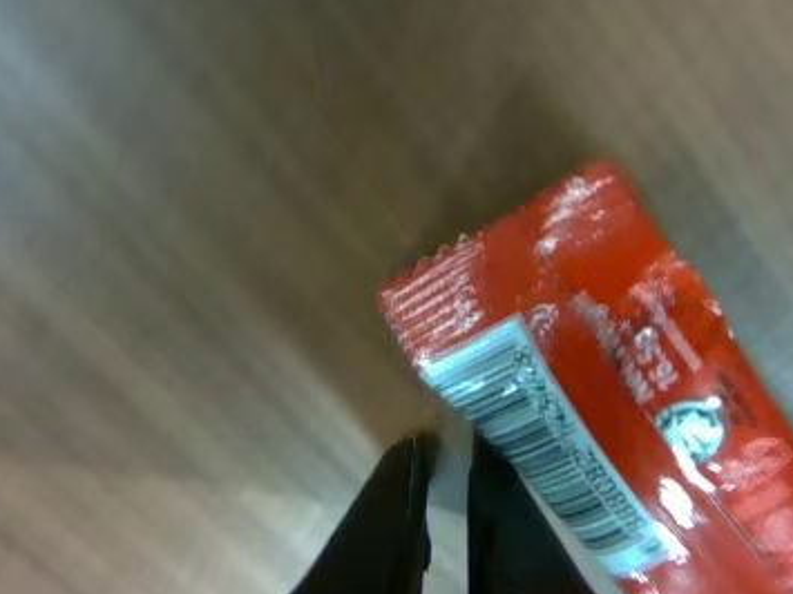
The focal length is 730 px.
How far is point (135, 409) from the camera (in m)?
0.093
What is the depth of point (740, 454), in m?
0.090
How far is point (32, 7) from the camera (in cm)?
7.8
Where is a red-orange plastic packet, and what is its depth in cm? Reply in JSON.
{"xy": [555, 318], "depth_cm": 8.1}
